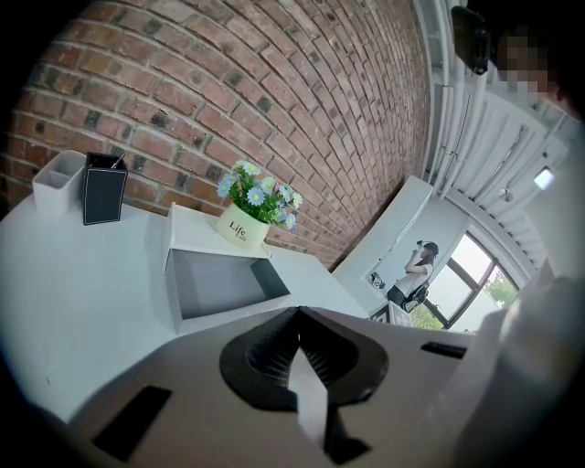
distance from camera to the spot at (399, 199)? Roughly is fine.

around 112 cm

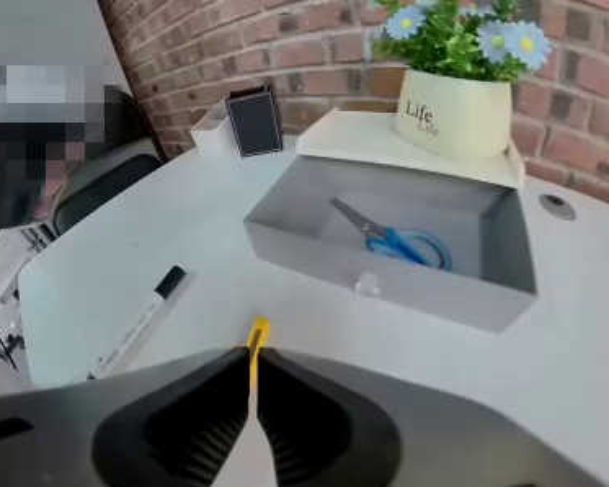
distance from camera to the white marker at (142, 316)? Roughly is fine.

around 20 cm

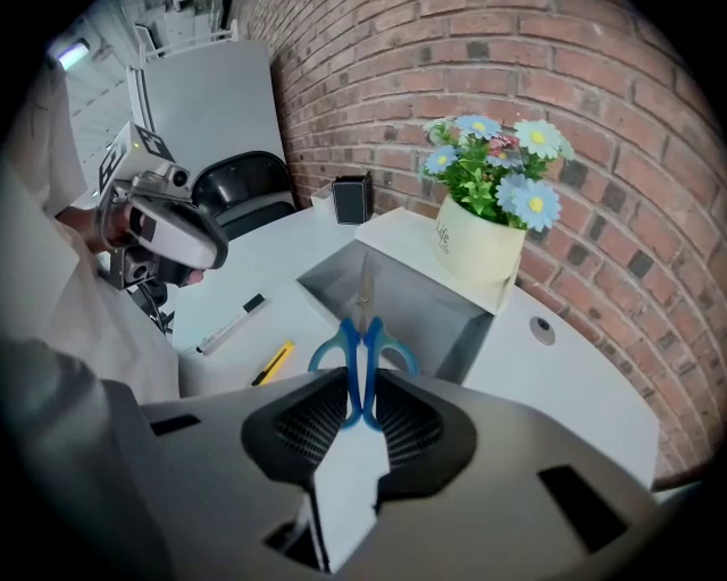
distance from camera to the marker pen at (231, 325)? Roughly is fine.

around 24 cm

